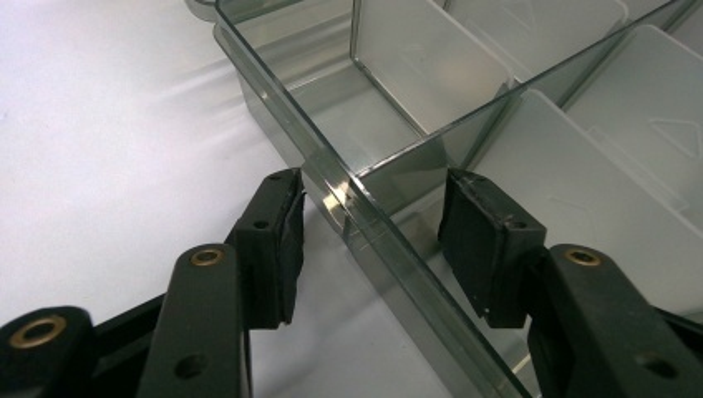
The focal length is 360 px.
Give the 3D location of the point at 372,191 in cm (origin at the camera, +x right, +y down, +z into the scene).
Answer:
(0.4, -0.2, 7.6)

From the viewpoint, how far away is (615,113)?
11.7 centimetres

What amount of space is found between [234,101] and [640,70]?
131mm

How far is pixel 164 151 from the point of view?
0.120 meters

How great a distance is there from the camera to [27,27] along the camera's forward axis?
0.141 m

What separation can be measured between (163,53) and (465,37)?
116 millimetres

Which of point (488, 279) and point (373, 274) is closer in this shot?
point (488, 279)

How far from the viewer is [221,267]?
0.058m

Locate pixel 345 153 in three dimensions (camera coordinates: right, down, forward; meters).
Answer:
(-0.002, -0.016, 0.124)

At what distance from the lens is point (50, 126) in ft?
0.397

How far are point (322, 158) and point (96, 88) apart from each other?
0.356ft

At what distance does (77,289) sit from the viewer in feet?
0.321

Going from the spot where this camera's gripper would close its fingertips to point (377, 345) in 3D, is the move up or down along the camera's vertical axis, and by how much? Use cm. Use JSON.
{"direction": "down", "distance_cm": 3.8}

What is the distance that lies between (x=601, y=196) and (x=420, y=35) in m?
0.064

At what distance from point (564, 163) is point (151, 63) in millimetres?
145

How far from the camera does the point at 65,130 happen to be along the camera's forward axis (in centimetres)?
12.1

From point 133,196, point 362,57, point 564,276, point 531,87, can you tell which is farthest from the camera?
point 362,57

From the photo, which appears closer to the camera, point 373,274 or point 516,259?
point 516,259

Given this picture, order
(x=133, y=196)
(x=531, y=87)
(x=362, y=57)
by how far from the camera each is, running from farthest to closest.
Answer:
(x=362, y=57)
(x=133, y=196)
(x=531, y=87)

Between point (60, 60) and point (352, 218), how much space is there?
139 millimetres

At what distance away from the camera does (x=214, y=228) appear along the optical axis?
4.31 inches

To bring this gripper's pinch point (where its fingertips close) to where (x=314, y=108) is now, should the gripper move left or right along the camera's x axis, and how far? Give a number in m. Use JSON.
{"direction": "left", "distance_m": 0.024}

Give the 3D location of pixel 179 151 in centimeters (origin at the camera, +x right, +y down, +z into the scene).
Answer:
(-5.8, -1.6, 12.1)

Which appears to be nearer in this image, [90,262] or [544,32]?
[90,262]

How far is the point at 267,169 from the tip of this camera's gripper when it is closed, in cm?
4.1

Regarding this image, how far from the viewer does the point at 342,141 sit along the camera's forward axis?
127 millimetres

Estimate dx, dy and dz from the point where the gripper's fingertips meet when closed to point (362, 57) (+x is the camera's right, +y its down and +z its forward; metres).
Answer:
(-0.006, -0.056, 0.026)
